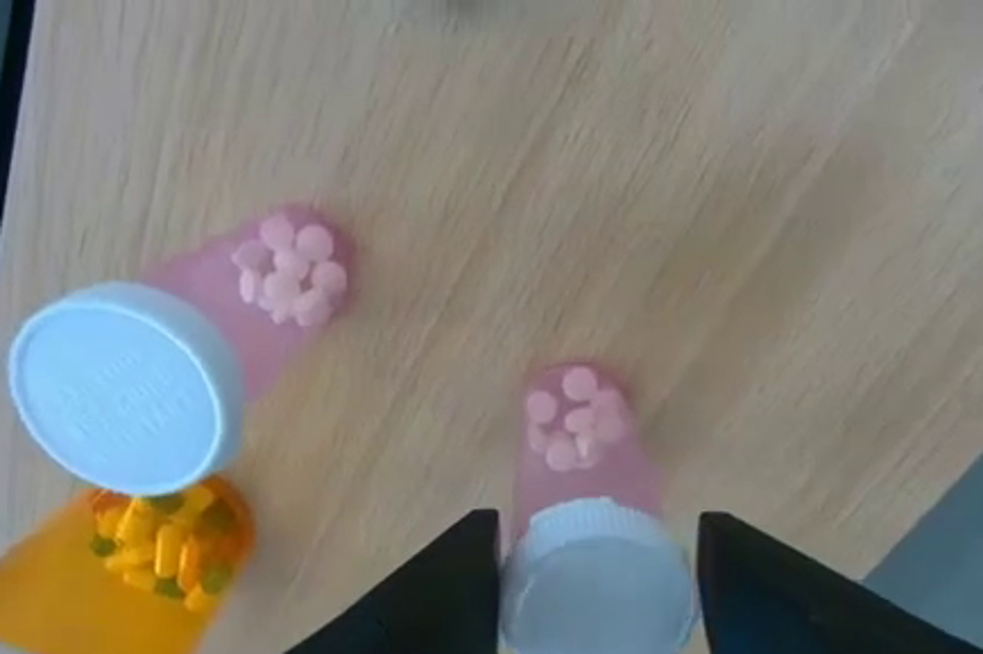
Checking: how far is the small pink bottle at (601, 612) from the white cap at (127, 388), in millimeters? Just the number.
64
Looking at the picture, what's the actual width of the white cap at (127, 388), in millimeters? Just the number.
27
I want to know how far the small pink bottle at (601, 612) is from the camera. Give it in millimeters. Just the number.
95
